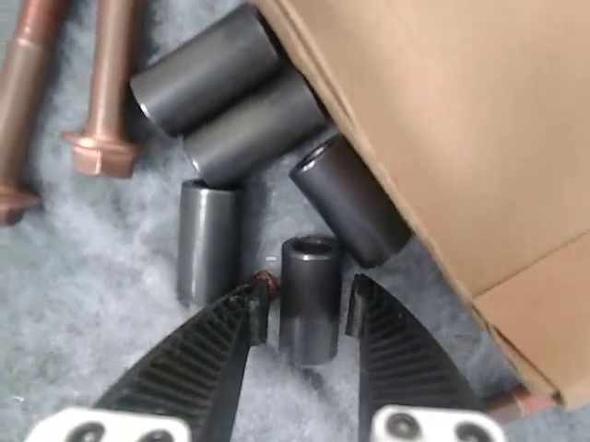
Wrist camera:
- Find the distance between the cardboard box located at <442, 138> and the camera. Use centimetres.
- roughly 12.2 cm
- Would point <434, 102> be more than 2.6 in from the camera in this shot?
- yes
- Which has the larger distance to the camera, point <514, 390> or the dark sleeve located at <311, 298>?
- point <514, 390>
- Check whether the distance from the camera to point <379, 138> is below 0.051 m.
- no
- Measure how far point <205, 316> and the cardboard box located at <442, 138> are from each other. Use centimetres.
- roughly 8.3 cm
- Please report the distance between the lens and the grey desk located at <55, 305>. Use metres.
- roughly 0.128 m
